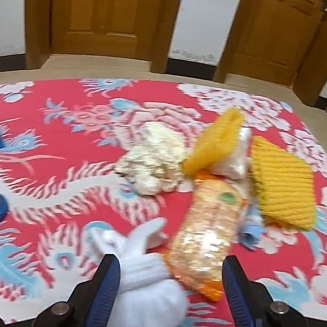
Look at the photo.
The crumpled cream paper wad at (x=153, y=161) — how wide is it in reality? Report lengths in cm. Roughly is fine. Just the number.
5
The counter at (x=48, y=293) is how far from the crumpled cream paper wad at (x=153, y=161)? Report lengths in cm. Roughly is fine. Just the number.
13
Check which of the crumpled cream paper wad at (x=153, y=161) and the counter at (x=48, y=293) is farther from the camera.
crumpled cream paper wad
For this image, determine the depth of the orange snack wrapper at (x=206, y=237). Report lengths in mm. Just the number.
178
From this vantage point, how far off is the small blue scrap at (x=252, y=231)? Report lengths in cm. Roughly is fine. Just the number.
19
